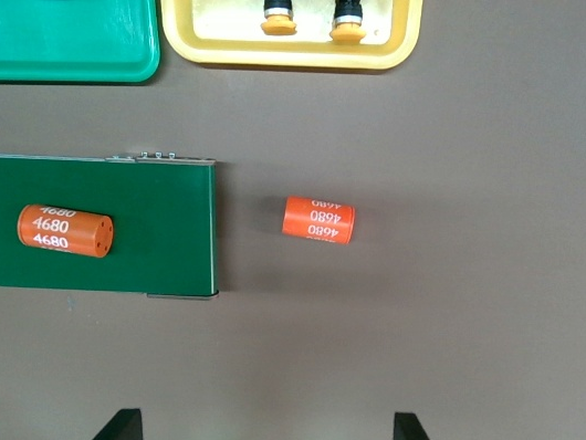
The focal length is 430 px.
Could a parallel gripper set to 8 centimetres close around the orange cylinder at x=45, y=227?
Yes.
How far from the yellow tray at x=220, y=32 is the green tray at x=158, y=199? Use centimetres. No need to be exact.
20
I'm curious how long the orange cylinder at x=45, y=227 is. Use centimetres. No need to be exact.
10
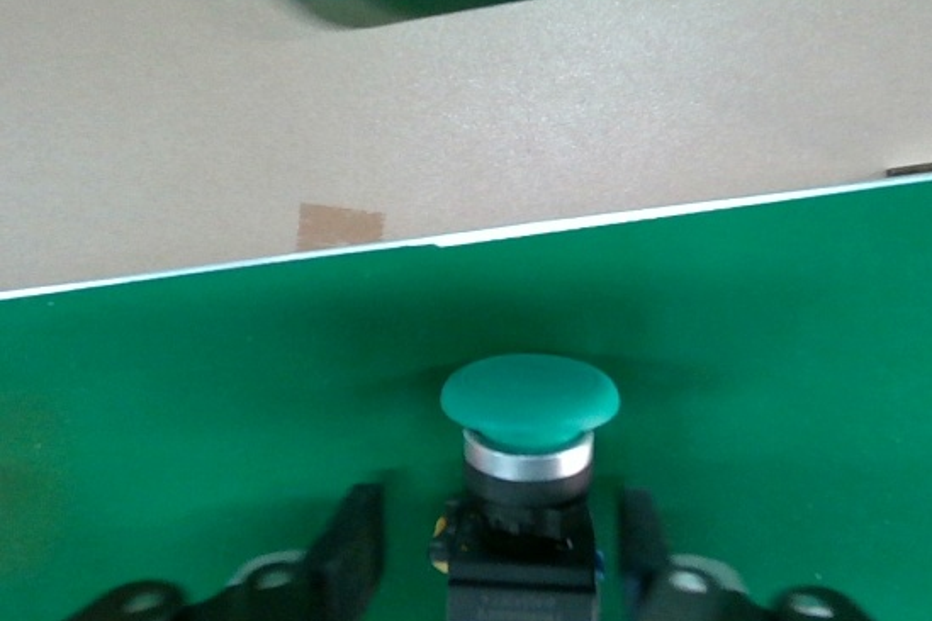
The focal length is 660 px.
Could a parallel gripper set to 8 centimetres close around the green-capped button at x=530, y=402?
Yes.
